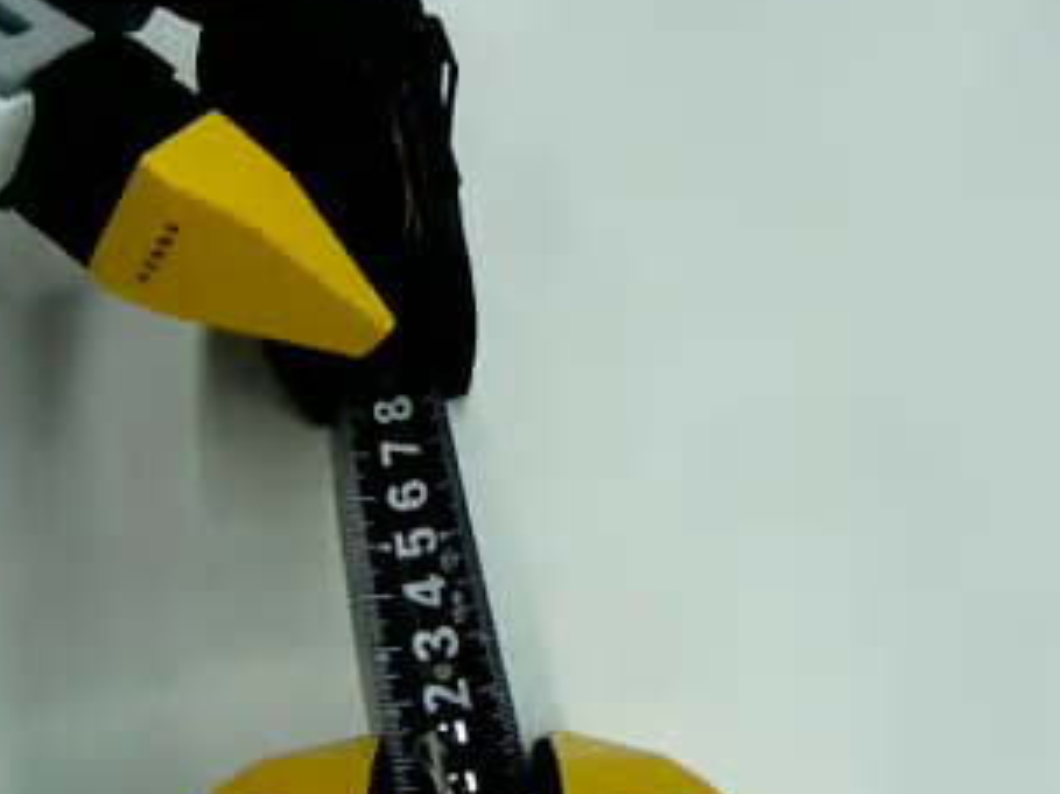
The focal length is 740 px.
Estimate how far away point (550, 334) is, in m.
0.176
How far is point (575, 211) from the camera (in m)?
0.198
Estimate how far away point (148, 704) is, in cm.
13.4
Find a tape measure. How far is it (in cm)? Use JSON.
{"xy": [439, 690], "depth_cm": 11.7}
